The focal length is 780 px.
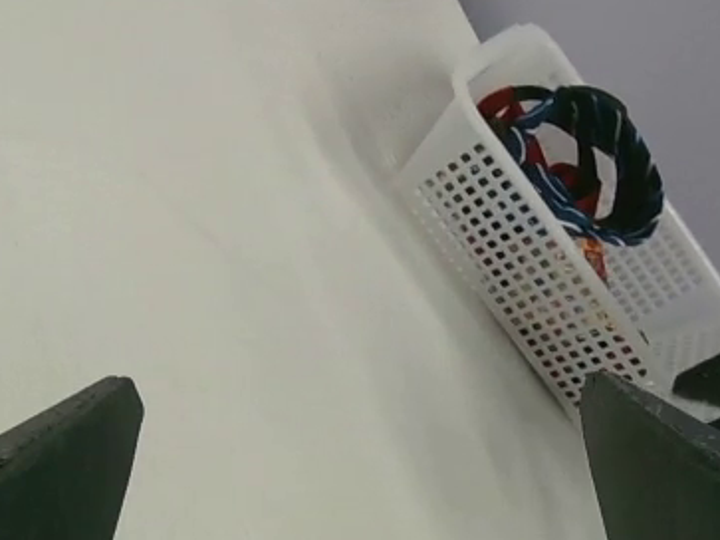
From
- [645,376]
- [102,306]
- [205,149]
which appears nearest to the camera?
[102,306]

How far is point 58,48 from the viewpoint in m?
0.42

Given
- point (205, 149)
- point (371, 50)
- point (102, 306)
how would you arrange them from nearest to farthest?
point (102, 306) < point (205, 149) < point (371, 50)

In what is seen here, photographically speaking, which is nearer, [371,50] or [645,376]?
[645,376]

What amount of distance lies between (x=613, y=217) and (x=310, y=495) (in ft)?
1.28

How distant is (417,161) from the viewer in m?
0.57

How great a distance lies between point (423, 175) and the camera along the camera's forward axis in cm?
56.7

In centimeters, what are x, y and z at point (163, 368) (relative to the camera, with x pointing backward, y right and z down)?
(-36.8, -9.3, 4.6)

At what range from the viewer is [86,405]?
12.8 cm

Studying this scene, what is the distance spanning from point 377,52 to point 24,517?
616 millimetres

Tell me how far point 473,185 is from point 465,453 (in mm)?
183

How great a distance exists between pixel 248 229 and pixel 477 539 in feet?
0.76

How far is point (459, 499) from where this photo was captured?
1.566 ft

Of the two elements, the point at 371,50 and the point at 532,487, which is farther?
the point at 371,50

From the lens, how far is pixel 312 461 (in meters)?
0.41

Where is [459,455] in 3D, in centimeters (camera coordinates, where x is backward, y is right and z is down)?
(-49.8, 6.3, 11.8)

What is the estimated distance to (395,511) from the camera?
434 millimetres

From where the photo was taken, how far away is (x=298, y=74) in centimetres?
57.1

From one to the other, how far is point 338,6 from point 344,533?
443mm

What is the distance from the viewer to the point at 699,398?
0.43 meters

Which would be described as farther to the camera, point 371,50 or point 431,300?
point 371,50

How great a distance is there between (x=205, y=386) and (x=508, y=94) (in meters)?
0.42

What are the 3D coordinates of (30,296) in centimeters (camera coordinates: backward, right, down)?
(-33.7, -14.3, 1.1)
